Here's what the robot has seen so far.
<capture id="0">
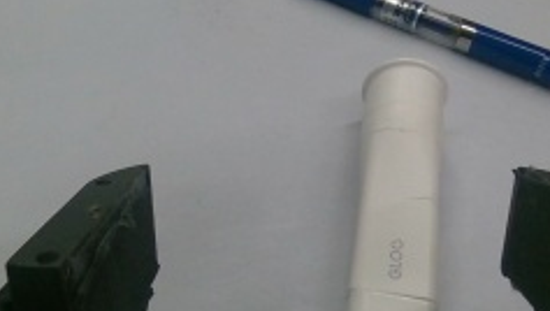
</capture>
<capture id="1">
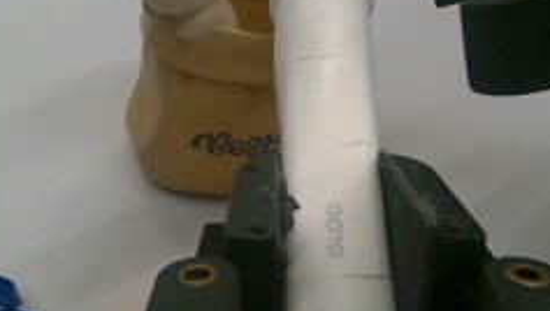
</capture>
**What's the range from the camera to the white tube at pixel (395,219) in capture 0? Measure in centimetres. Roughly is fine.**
About 12 centimeters

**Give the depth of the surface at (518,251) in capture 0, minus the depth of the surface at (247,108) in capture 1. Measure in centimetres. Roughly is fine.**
-9 centimeters

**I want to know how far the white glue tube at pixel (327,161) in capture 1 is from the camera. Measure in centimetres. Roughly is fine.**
About 9 centimeters

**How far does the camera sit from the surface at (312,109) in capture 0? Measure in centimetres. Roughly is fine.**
About 18 centimeters

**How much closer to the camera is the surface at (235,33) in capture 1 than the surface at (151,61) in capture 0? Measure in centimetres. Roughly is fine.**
3 centimeters

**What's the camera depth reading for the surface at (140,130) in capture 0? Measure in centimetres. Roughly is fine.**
About 17 centimeters

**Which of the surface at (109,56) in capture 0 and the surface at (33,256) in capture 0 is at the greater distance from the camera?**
The surface at (109,56) in capture 0

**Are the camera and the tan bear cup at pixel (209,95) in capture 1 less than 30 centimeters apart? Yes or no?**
Yes

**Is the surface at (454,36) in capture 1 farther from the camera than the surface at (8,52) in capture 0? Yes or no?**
Yes

